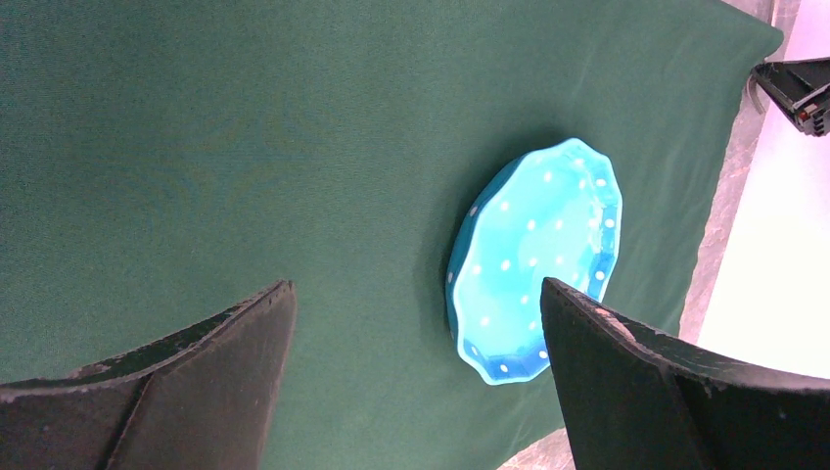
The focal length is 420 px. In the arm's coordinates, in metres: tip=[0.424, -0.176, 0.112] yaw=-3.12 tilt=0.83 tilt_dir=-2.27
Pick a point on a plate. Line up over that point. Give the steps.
Plate: at (540, 227)
Where the gripper would land: (310, 230)
Offset right in the picture ~ 0.185 m
Offset up in the picture ~ -0.030 m
Picture right, in the arm's axes = (cos(yaw), sin(yaw)) = (cos(-3.12), sin(-3.12)) = (-1.000, -0.022)
Picture up, in the arm's axes = (-sin(yaw), cos(yaw)) = (0.022, -1.000)
Move = offset right * picture right + offset up * picture up = 0.185 * (-1.000, -0.022) + (-0.030) * (0.022, -1.000) = (-0.186, 0.026) m
New position = tip + move = (0.424, -0.176) + (-0.186, 0.026) = (0.238, -0.150) m
Distance to move = sqrt((-0.186)**2 + 0.026**2) = 0.188 m
Lined up to begin with (within 0.02 m)? 0.188 >= 0.02, so no
